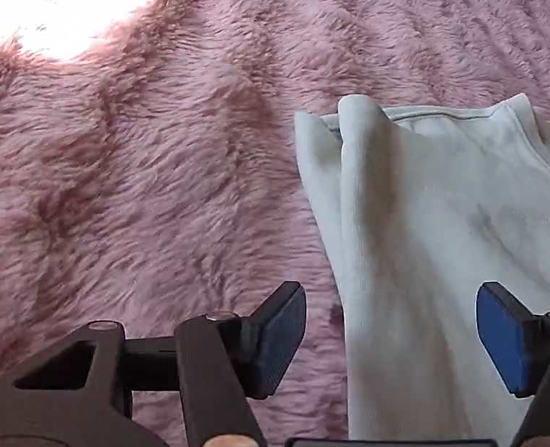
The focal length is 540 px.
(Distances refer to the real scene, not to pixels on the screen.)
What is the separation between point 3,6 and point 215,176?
7.17 inches

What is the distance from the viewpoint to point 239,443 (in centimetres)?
6.7

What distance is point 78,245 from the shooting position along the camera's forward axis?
0.208 m

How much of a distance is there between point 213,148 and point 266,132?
0.036m

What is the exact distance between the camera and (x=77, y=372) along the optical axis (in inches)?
3.57

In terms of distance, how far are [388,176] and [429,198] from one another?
0.97 inches

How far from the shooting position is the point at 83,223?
0.215 m

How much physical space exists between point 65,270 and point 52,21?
17.2 centimetres

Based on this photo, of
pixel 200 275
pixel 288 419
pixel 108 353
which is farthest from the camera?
pixel 200 275

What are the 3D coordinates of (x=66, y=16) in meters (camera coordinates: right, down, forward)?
(-0.134, -0.120, 0.297)

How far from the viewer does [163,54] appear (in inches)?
11.91

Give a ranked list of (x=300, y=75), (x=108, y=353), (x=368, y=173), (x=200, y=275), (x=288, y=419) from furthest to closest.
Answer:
(x=300, y=75) → (x=368, y=173) → (x=200, y=275) → (x=288, y=419) → (x=108, y=353)

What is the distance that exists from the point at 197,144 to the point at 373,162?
89 mm

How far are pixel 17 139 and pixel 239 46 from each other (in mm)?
160

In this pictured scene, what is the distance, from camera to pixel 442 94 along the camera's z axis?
37.6 centimetres

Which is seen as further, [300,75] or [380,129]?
[300,75]

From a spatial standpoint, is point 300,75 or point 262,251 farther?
point 300,75

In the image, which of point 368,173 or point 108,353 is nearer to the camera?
point 108,353

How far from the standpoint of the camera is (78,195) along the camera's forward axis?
223 millimetres

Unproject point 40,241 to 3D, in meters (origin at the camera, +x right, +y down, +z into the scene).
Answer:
(-0.095, 0.009, 0.202)

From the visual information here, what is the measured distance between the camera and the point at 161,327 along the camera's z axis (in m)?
0.197

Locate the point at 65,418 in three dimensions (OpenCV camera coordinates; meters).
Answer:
(-0.031, 0.028, 0.069)

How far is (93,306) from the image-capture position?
0.633 feet
